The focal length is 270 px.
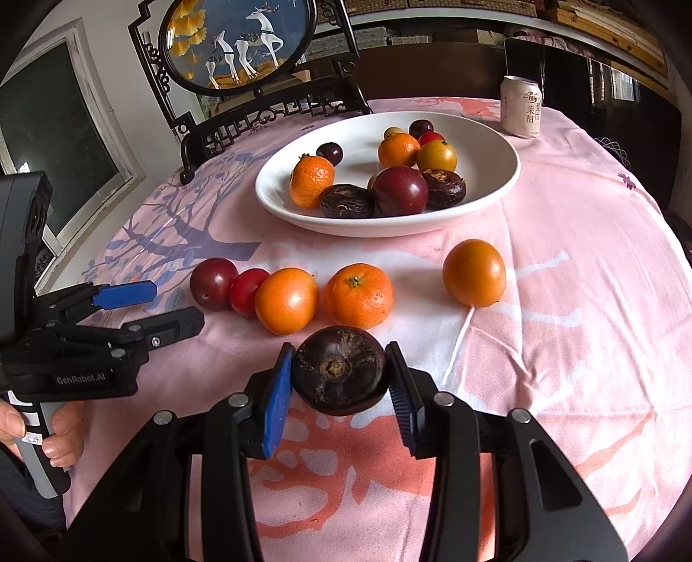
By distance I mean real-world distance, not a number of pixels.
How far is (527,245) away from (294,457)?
198 mm

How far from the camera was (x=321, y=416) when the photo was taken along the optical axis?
0.122m

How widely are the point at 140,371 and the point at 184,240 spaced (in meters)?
0.166

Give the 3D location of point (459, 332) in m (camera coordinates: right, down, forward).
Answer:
(0.064, 0.027, 0.133)

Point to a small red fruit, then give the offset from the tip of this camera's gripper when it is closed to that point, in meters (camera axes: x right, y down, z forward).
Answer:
(247, 291), offset (-0.060, -0.031, 0.030)

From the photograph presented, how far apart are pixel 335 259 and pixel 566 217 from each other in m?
0.202

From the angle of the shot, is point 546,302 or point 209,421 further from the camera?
point 546,302

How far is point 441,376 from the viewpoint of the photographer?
121 millimetres

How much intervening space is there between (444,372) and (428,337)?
0.071 feet

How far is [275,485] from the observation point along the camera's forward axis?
0.099 metres

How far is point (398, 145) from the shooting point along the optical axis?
21.6 centimetres

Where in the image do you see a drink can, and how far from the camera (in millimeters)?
(521, 106), 242 millimeters

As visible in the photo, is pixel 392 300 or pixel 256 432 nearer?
pixel 256 432

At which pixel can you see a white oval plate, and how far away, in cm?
[484,146], 22.6 cm

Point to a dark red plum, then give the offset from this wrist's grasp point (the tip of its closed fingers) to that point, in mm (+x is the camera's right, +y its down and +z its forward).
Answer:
(212, 283), offset (-89, -36, 37)

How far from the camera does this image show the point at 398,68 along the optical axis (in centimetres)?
81.3

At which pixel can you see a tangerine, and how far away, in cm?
(358, 295), 13.4 cm

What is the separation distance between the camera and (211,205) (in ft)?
1.023

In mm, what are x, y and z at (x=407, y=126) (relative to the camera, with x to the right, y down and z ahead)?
(85, -204, 299)

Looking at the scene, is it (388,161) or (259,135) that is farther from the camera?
(259,135)

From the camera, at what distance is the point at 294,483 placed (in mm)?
99

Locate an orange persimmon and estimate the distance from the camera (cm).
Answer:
(474, 272), 12.4 cm

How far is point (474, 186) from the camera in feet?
0.670
